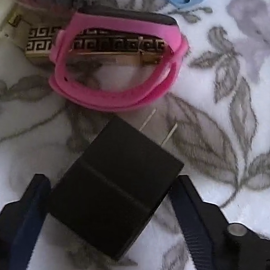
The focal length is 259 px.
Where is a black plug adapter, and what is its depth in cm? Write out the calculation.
Location: (115, 193)
Opposite edges: (76, 159), (152, 215)
Size in pixels = √((152 − 76)² + (215 − 159)²) = 94 px
True size ≈ 3.9 cm
Distance from the camera = focal length × true size ÷ size in pixels = 259 × 3.9 ÷ 94 = 10.7 cm
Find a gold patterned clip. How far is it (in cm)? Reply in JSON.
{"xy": [41, 40], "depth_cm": 13.8}
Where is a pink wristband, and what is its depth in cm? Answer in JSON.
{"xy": [119, 67], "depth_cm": 14.2}
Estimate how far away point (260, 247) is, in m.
0.06
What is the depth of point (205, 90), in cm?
13.1
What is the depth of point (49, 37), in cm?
13.8
